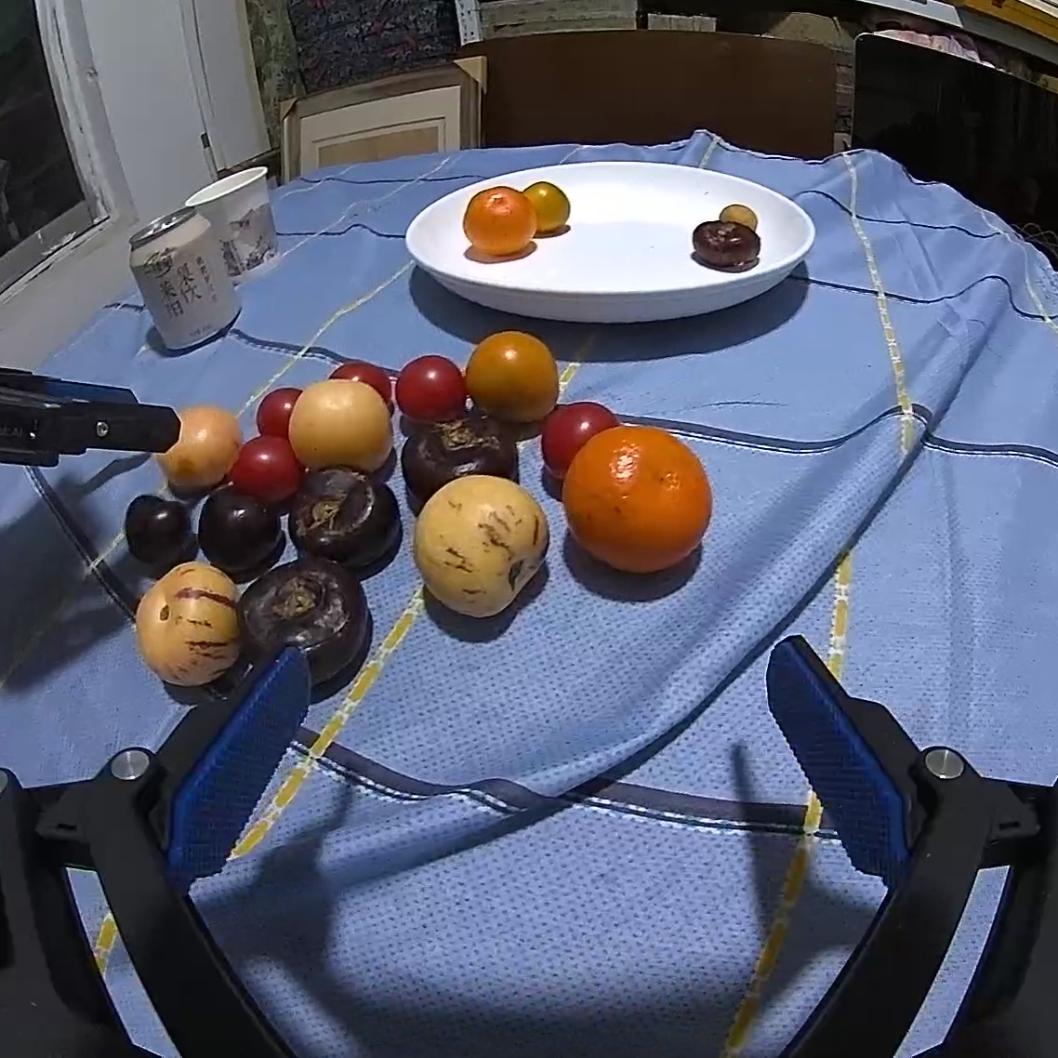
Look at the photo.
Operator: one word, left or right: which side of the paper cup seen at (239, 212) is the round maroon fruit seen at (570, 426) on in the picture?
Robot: right
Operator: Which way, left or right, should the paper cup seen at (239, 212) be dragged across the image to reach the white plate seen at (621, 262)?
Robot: right
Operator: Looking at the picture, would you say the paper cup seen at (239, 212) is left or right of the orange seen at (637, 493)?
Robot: left
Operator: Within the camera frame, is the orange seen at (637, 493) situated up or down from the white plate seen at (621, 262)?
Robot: down
